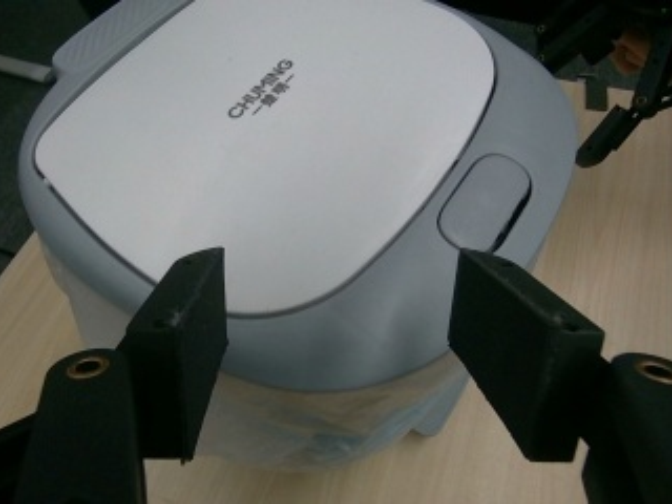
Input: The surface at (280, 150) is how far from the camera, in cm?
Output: 16.5 centimeters.
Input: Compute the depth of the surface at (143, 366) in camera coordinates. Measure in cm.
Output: 6.8 centimeters.
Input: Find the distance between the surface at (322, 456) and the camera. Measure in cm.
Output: 22.9 centimeters.
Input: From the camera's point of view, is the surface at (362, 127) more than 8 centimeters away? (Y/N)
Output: Y.
